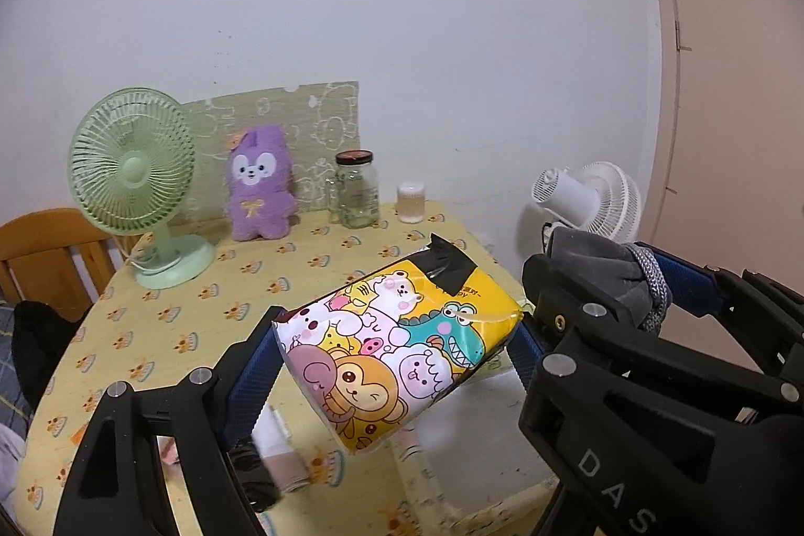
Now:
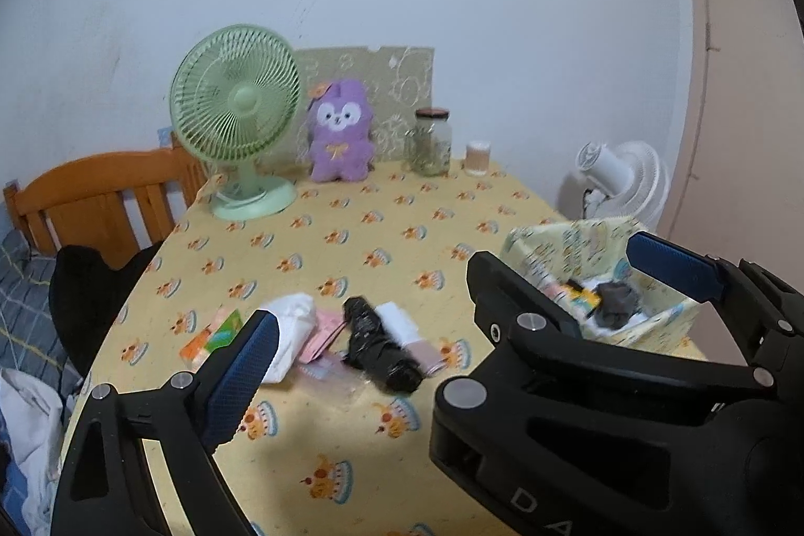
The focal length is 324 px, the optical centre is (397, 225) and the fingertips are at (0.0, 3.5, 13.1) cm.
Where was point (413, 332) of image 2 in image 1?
[281, 442]
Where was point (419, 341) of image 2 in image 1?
[285, 453]
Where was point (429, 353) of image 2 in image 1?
[294, 467]
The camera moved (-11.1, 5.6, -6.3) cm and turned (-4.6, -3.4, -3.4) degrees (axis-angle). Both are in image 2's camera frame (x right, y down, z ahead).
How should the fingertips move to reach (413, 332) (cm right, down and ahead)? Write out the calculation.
Same point in image 1: (281, 442)
Lens distortion: too large to triangulate
Depth: about 30.1 cm
Right of the camera: about 1.5 cm
Down from the camera: about 10.4 cm
Offset = (right, down, depth) - fingertips = (1.5, 10.4, 30.1) - (0.0, 3.5, 13.1) = (1.5, 6.9, 17.0) cm
If I closed now, would that point be between the fingertips? no
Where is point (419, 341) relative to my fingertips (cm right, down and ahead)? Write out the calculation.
Same point in image 1: (285, 453)
Lens distortion: too large to triangulate
Depth: about 28.7 cm
Right of the camera: about 2.0 cm
Down from the camera: about 10.8 cm
Offset = (right, down, depth) - fingertips = (2.0, 10.8, 28.7) - (0.0, 3.5, 13.1) = (2.0, 7.3, 15.6) cm
If I closed now, would that point be between the fingertips? no
